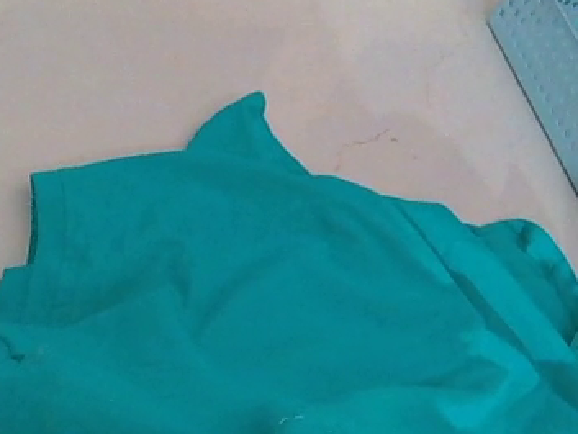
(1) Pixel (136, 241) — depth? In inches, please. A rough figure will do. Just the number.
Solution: 16
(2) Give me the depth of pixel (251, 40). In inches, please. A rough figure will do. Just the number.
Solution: 22
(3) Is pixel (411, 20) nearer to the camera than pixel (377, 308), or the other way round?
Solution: pixel (377, 308)
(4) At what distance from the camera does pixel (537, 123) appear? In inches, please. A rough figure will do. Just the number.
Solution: 28
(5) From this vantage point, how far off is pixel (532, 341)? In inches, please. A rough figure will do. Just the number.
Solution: 19
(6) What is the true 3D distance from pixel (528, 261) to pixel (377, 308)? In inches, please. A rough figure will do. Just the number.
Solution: 6
